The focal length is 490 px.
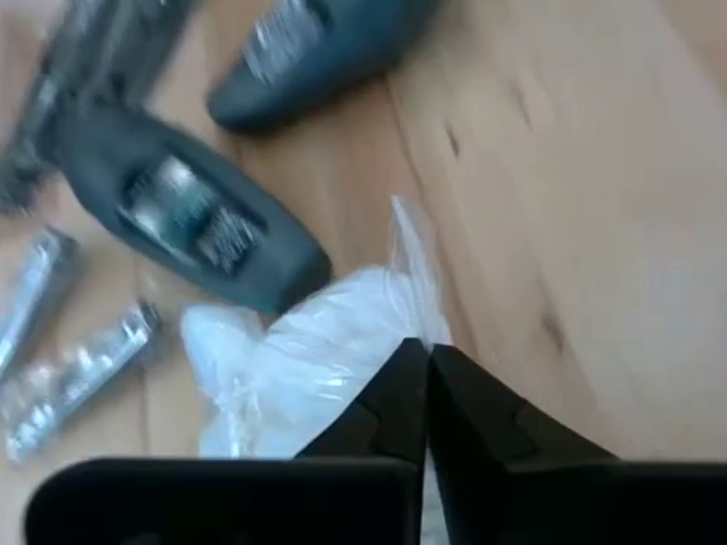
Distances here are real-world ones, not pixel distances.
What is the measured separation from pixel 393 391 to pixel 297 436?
0.061 metres

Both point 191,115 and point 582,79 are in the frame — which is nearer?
point 582,79

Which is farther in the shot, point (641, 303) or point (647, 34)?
point (647, 34)

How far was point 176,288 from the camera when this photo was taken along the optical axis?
198mm

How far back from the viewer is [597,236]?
5.90 inches

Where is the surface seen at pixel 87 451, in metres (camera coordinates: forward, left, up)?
(0.188, 0.104, -0.068)

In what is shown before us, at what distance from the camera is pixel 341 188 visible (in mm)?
187

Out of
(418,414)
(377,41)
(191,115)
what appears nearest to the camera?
(418,414)

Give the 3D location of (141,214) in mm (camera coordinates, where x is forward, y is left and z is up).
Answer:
(166, 74, 19)

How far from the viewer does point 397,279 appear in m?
0.152

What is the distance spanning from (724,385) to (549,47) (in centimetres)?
12.6

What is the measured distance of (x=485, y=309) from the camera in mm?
154

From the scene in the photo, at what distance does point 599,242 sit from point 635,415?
5.1 cm

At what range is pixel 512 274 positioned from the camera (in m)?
0.155

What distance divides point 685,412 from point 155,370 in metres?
0.176

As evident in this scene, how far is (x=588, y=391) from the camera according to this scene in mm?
137

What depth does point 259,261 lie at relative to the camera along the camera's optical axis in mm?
161
